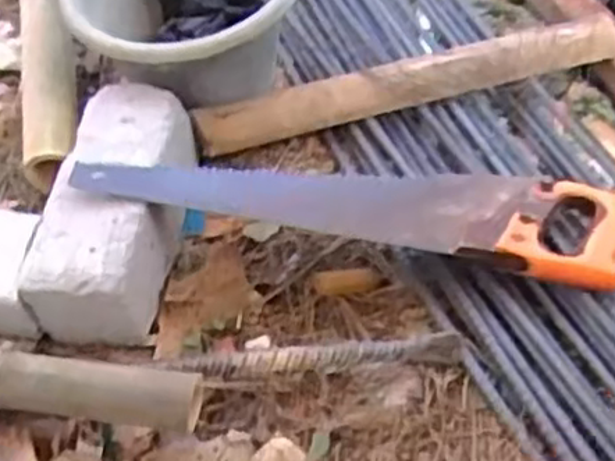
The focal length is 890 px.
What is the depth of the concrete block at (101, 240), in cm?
86.3
